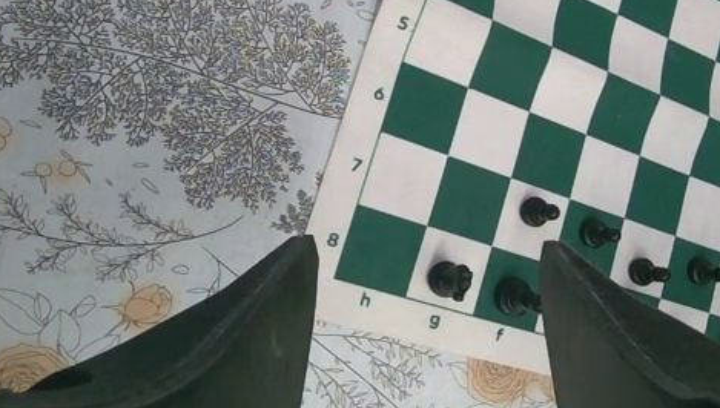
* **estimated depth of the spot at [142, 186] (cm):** 30
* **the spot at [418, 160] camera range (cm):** 33
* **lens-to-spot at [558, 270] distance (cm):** 13
